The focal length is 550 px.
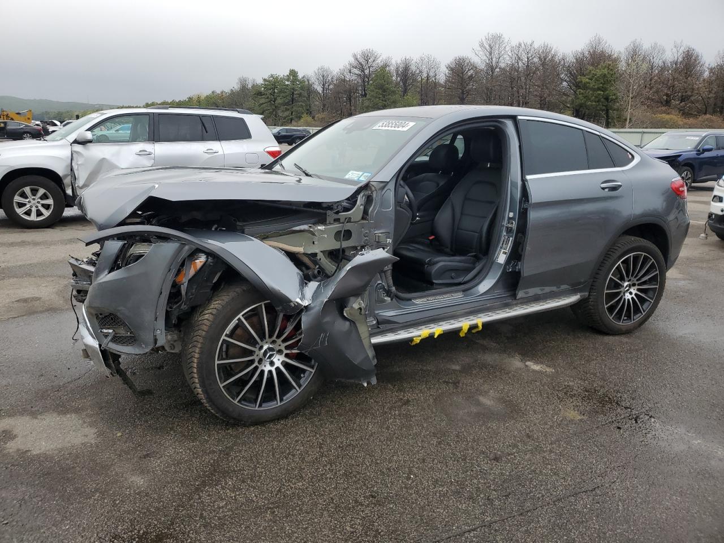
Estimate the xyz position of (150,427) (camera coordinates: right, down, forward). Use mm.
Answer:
(-1191, 881, 3076)

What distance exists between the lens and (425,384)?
12.1 feet

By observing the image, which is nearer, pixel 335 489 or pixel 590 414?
pixel 335 489

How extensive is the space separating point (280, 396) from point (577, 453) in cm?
167

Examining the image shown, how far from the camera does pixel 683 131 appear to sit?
55.5 ft

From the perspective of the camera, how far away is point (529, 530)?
2369mm

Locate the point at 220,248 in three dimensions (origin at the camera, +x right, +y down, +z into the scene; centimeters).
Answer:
(-72, -12, 277)

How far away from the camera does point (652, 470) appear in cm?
281

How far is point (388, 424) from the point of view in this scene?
3180 mm

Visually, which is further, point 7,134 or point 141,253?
point 7,134

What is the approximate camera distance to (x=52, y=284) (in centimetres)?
570

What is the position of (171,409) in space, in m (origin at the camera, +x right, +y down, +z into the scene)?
(-1.13, 0.82, 3.25)

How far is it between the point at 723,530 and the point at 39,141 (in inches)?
389

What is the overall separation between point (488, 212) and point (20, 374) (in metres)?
3.55

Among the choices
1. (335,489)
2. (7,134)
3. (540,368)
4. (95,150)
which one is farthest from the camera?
(7,134)

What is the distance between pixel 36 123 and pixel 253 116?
43.3 meters

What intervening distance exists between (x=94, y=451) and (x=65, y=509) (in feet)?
1.52

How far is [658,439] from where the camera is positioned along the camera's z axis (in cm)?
311

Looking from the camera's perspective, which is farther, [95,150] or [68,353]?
[95,150]

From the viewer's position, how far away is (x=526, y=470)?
9.18 ft

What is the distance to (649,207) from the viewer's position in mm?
4461

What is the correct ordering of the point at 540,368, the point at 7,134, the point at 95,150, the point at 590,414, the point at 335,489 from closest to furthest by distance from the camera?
1. the point at 335,489
2. the point at 590,414
3. the point at 540,368
4. the point at 95,150
5. the point at 7,134

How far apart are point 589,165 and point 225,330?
3.07 m
